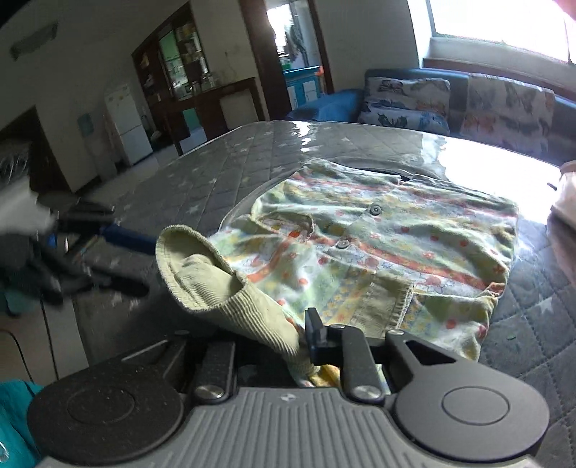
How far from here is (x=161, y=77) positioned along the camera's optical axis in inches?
135.88

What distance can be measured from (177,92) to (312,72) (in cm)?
230.1

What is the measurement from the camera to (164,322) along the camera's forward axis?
0.790ft

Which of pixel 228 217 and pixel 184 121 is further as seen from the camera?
pixel 184 121

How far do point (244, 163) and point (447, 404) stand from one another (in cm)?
54.2

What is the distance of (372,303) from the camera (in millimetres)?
198

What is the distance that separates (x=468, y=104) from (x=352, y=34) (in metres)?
1.05

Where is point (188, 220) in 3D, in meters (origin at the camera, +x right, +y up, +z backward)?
(-0.154, 0.044, -0.393)

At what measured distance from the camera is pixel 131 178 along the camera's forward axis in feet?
10.81

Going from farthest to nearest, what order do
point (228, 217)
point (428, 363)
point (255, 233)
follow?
point (228, 217) → point (255, 233) → point (428, 363)

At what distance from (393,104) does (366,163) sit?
1.46 m

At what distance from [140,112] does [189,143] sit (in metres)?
1.40

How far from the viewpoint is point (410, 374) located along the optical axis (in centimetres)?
6.1

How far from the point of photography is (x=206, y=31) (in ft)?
7.50

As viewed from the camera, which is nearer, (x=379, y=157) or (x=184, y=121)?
(x=379, y=157)

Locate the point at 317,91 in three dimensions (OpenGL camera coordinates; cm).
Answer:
(42.0, 224.3, -331.4)

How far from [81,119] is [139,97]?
115.7 centimetres

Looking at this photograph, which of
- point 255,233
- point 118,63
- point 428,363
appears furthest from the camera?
point 118,63

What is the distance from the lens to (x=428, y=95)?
4.388ft

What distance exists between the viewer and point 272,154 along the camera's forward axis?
53.2 cm

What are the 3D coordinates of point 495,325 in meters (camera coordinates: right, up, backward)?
(0.165, -0.061, -0.159)

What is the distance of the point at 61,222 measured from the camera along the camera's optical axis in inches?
6.73

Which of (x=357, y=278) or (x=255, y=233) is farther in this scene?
(x=255, y=233)
